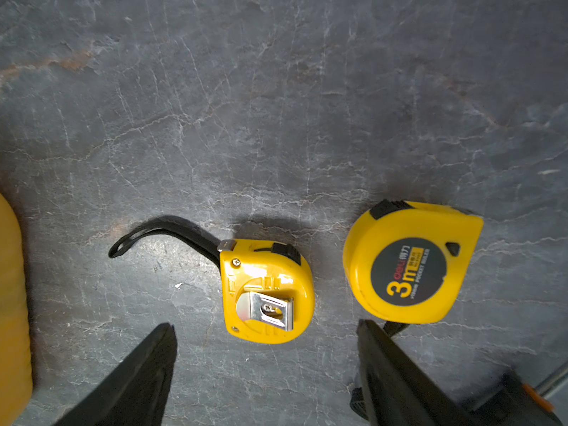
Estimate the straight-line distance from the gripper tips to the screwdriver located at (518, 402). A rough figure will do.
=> 16 centimetres
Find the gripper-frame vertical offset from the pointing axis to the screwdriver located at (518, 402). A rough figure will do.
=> down by 7 centimetres
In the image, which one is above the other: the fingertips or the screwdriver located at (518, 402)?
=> the fingertips
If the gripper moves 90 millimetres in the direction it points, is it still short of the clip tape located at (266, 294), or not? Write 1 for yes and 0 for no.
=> 0
